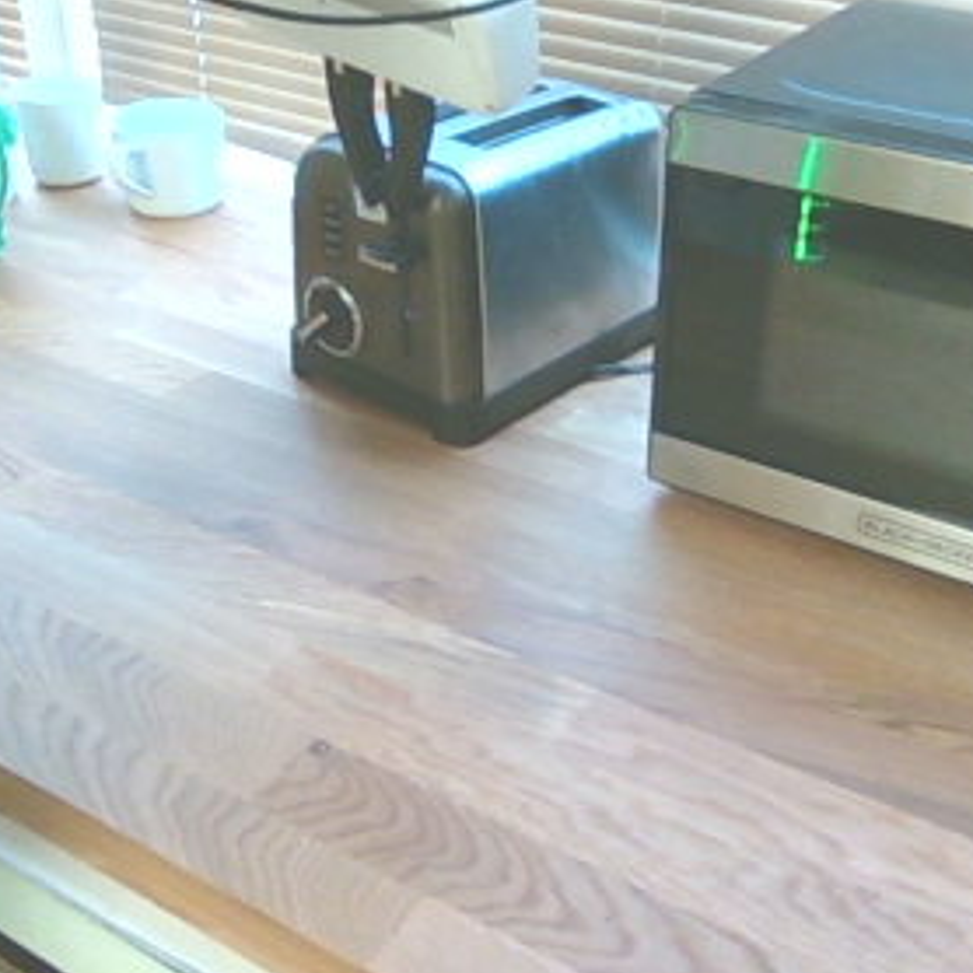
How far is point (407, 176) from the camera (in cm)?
79.4
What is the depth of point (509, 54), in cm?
69.1
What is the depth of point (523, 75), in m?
0.71
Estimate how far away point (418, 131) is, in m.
0.77
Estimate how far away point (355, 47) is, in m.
0.75
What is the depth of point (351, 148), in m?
0.81
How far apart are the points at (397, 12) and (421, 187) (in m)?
0.12
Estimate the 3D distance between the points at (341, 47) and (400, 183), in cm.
8.5
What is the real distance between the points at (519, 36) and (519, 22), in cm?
0.7
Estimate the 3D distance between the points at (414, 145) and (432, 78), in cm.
5.8
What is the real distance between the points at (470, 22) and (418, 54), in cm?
5.3
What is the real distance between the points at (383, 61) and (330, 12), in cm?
4.0
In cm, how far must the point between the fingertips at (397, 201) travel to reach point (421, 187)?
2.9
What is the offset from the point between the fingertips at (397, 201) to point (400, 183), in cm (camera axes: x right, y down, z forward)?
0.5, -0.5, -3.1
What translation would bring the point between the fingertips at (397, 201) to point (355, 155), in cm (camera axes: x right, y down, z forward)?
-2.3, -2.4, -1.8
